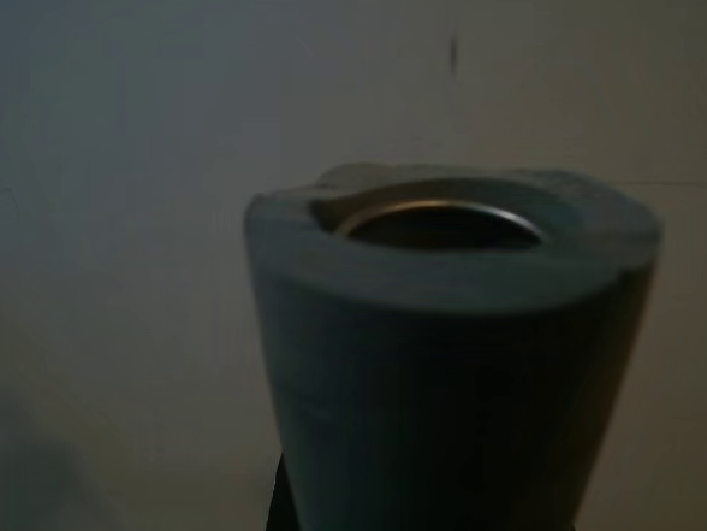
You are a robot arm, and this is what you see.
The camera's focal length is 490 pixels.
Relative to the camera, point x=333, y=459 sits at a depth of 84 mm.
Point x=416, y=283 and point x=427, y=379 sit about 34 mm from each other.
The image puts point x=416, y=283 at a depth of 114 mm.
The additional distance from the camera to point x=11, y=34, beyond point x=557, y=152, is 75 mm.
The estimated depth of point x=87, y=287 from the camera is 469 mm.
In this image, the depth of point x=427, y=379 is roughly 84 mm.
